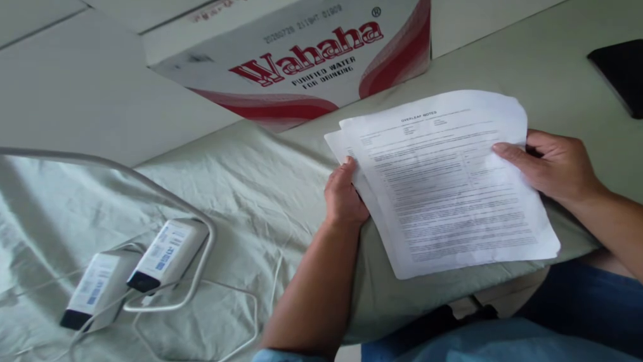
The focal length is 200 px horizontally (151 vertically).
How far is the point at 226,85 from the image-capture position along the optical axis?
31.1cm

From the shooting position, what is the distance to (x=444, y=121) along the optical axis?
0.202 metres

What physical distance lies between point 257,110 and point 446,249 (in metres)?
0.397

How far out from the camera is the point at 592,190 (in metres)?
0.128

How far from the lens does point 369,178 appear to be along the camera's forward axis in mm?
277

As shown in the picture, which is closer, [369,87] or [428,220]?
[428,220]

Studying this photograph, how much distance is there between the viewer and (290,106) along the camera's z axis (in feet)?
1.193

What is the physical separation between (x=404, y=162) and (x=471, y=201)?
116mm

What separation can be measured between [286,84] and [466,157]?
290mm

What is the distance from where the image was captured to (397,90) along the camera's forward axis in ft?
1.131

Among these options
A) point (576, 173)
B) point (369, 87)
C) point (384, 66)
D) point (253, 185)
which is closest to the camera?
point (576, 173)

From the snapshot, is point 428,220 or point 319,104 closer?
point 428,220

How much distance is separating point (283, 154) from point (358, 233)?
240mm

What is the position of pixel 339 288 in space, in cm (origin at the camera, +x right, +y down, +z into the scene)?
(2.6, 19.3, 28.6)

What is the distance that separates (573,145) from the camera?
134mm

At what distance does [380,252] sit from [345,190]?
0.452 ft

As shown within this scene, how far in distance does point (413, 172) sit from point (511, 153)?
0.398ft

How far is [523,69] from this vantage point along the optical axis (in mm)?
236

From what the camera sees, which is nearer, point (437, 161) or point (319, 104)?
point (437, 161)

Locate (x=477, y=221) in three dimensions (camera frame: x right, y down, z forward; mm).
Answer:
(203, 73, 219)

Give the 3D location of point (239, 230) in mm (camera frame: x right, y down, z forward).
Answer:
(-130, 110, 413)

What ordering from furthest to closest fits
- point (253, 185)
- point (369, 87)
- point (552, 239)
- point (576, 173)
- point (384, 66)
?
point (253, 185)
point (369, 87)
point (384, 66)
point (552, 239)
point (576, 173)

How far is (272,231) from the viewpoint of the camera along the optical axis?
38.9 centimetres
